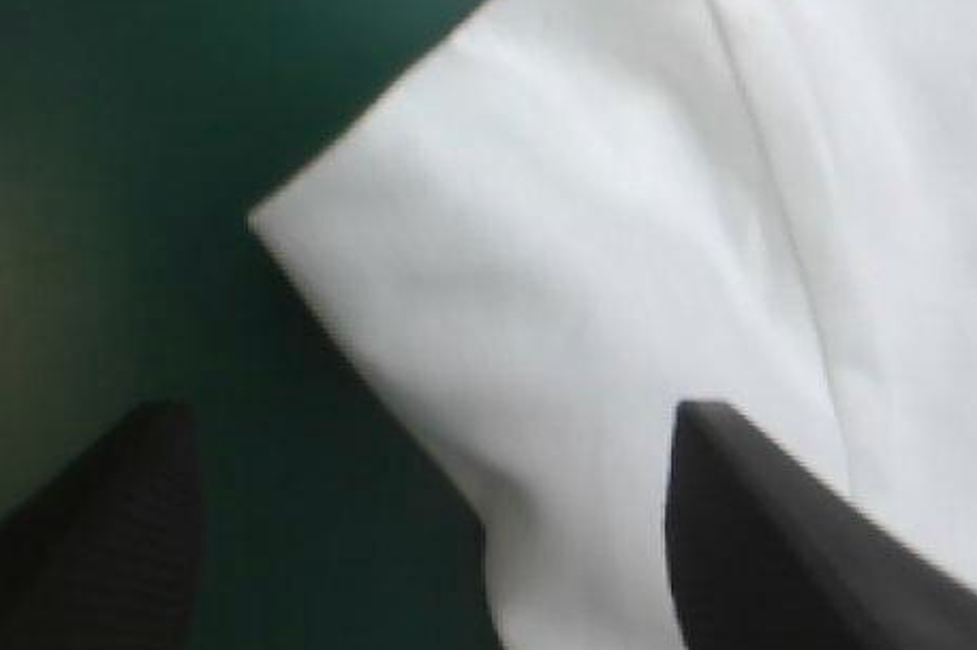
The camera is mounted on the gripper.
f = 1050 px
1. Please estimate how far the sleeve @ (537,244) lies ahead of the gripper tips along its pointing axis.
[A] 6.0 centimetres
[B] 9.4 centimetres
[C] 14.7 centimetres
[A]
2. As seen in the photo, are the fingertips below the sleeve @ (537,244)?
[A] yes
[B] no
[A]
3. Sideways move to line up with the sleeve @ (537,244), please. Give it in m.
Right 0.017 metres
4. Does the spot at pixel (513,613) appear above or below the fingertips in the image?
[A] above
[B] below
[B]
